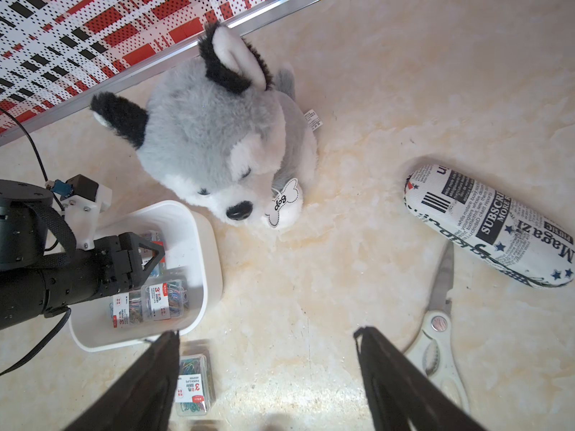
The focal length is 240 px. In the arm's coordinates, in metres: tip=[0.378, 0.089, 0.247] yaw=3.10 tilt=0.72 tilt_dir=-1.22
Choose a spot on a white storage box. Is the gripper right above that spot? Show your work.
White storage box: pixel (215, 268)
Where the gripper would land: (327, 289)
Error right in the picture ~ -0.150 m
Error up in the picture ~ 0.024 m
Picture right, in the arm's axes = (cos(yaw), sin(yaw)) = (cos(3.10), sin(3.10)) = (-0.999, 0.042)
Picture up, in the arm's axes = (-sin(yaw), cos(yaw)) = (-0.042, -0.999)
Move = error right * picture right + error up * picture up = -0.150 * (-0.999, 0.042) + 0.024 * (-0.042, -0.999) = (0.149, -0.030) m
Goal = tip + move = (0.378, 0.089) + (0.149, -0.030) = (0.527, 0.059) m
Distance to move = sqrt(0.149**2 + (-0.030)**2) = 0.152 m
Lined up (within 0.02 m)? 0.152 >= 0.02, so no
